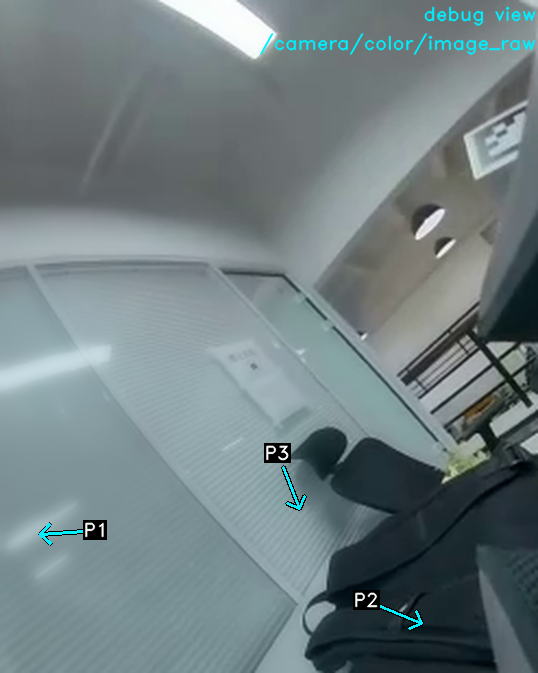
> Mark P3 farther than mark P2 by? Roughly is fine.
87cm
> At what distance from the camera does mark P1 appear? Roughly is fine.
61cm
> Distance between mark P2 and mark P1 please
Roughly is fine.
83cm
